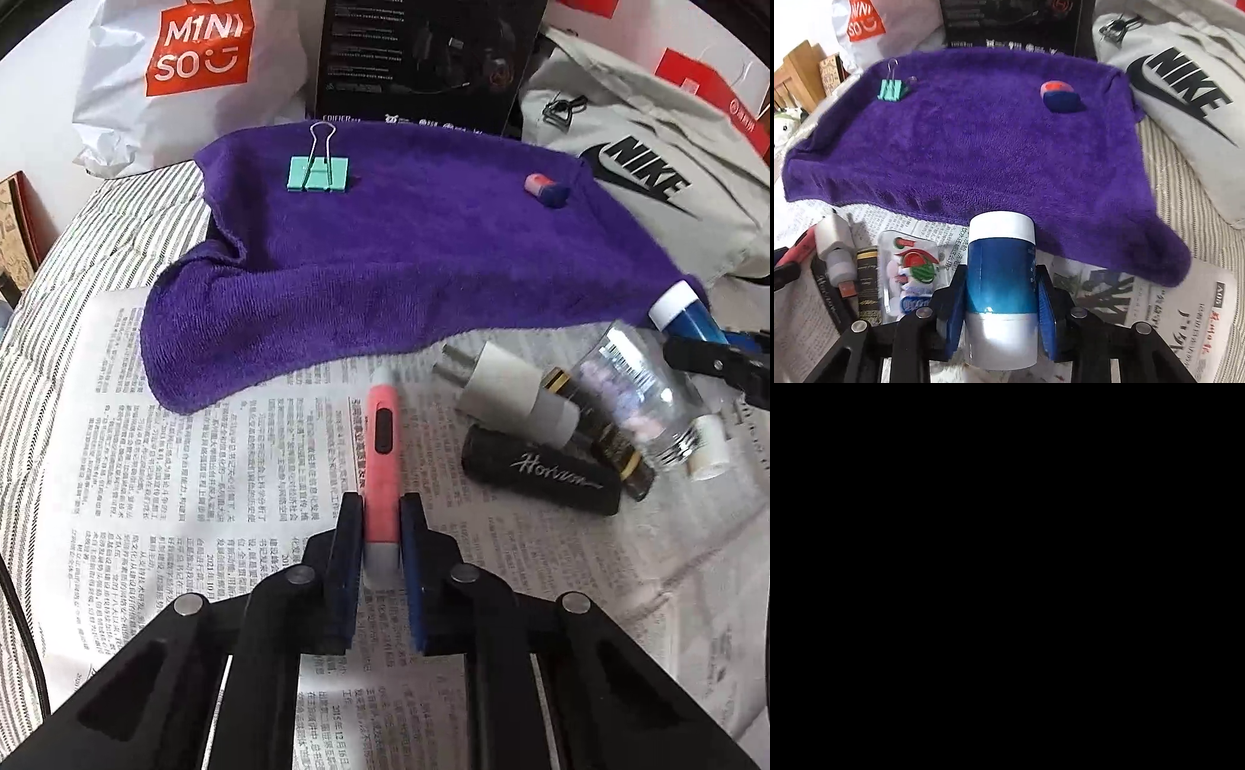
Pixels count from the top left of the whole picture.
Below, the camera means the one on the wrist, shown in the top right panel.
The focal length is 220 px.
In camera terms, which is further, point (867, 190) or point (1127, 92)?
point (1127, 92)

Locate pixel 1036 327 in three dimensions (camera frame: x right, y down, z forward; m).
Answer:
(0.013, 0.060, 0.084)

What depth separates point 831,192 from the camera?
0.470 feet

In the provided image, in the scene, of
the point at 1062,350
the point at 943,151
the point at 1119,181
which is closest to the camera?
the point at 1062,350

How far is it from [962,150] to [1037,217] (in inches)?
3.75

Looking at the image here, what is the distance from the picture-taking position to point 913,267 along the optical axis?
99 millimetres

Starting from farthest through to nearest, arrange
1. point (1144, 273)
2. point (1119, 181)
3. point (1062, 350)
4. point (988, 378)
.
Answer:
point (1119, 181), point (1144, 273), point (988, 378), point (1062, 350)

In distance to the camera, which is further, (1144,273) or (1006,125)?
(1006,125)

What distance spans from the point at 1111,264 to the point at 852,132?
0.932ft

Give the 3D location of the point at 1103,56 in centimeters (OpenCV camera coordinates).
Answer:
(12.2, -17.8, 22.8)

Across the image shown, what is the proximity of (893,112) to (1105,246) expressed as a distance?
24.3 cm

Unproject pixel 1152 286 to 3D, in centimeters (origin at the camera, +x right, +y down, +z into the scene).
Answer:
(9.8, 6.1, 11.4)

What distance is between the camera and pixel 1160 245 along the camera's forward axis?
0.327 feet

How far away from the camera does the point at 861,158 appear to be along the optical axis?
0.176 metres

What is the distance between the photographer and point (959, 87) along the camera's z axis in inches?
9.01

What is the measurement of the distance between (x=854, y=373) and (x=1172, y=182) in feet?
0.808

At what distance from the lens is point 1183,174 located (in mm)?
170

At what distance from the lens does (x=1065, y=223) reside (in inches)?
4.23

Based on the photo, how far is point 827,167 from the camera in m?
0.133

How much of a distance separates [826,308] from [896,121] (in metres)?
0.190

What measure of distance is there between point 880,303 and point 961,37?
0.365m

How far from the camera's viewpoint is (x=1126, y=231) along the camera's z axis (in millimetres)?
102

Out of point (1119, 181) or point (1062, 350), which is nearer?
point (1062, 350)
